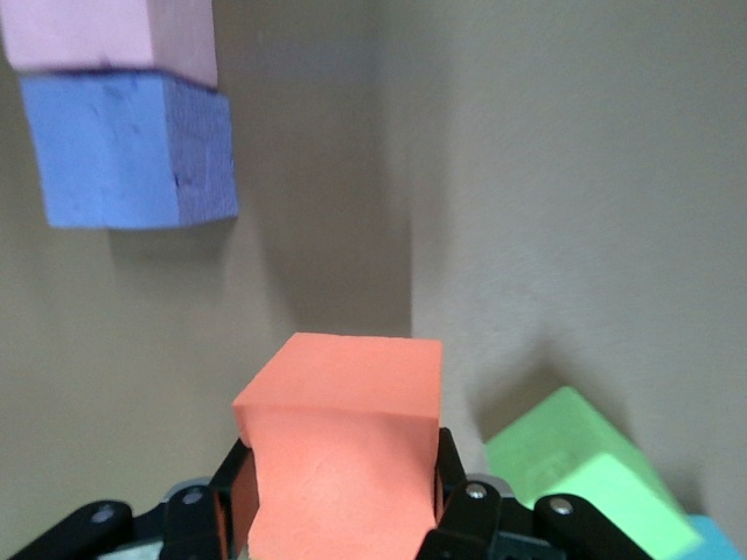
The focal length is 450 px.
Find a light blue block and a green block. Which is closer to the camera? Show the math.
Light blue block: pixel (133, 145), depth: about 17.9 cm
Green block: pixel (562, 449), depth: about 20.8 cm
Compare the depths: 17.9 < 20.8
Closer to the camera: light blue block
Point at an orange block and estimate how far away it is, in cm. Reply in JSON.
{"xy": [339, 417], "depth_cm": 12.8}
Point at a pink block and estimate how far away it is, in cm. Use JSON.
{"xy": [50, 35], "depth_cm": 17.2}
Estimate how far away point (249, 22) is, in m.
0.218
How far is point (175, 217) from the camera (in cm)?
18.4
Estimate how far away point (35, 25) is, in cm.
17.1
